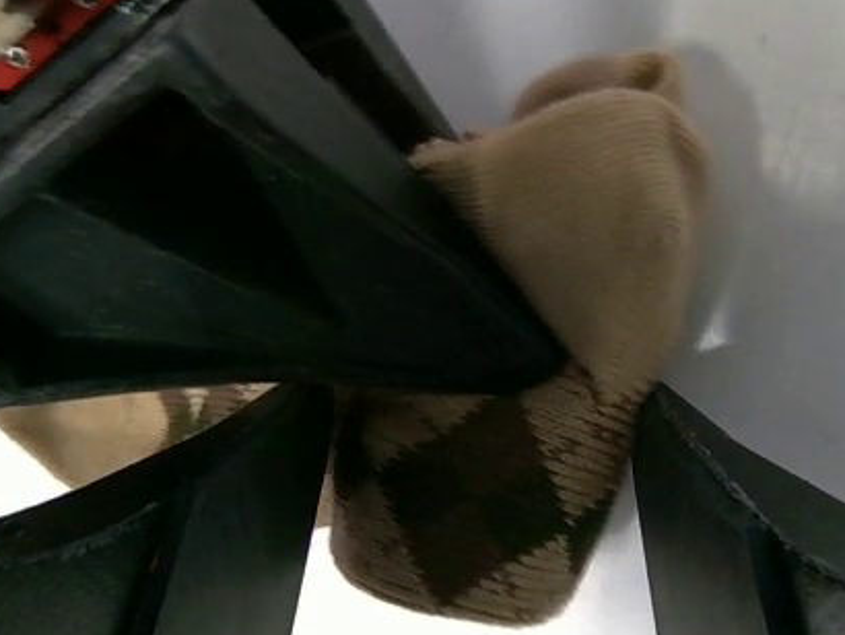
the bunched brown argyle knitted sock at pixel x=578, y=242 L/R = Right.
